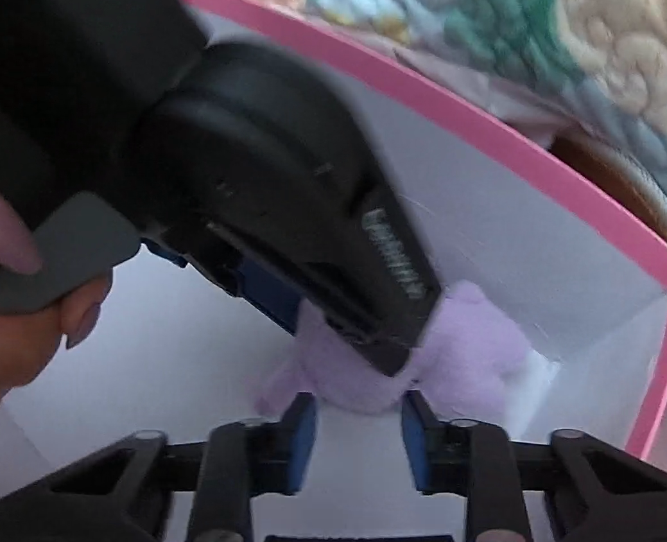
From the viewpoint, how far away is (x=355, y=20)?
0.673ft

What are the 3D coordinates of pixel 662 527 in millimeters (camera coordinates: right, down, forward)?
(46, 36, 48)

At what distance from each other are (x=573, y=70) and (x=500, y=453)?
13.2cm

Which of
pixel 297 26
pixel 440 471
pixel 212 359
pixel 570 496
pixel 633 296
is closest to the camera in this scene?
pixel 570 496

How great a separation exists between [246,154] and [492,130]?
0.114 meters

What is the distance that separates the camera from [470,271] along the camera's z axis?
207mm

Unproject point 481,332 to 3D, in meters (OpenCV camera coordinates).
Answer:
(0.062, 0.026, 0.193)

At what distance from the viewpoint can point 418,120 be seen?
0.563 feet

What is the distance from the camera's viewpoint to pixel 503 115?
0.195 m

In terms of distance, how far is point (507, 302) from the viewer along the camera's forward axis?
0.204m

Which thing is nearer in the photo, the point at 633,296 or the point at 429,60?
the point at 633,296

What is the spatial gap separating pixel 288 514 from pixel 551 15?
0.703 feet

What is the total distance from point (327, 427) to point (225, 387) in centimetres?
5.0

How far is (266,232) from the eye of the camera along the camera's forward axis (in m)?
0.085

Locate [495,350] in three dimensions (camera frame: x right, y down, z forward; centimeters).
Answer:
(6.8, 3.3, 19.0)

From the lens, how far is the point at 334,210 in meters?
0.078

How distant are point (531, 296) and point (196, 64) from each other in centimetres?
16.9

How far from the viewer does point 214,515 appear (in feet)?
0.202

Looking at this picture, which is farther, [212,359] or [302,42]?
[212,359]

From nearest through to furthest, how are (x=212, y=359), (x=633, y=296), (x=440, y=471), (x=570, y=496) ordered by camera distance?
(x=570, y=496) < (x=440, y=471) < (x=633, y=296) < (x=212, y=359)

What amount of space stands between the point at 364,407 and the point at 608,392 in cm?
9.7

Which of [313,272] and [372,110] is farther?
[372,110]

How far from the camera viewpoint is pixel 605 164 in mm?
166
